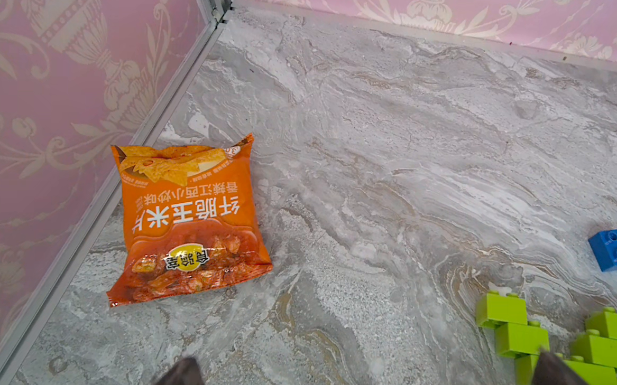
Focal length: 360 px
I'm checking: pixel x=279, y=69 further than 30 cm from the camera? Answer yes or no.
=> Yes
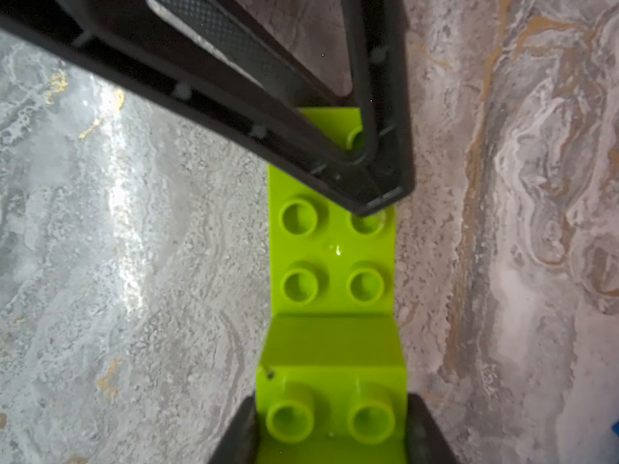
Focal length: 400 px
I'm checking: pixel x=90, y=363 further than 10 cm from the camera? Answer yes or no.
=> Yes
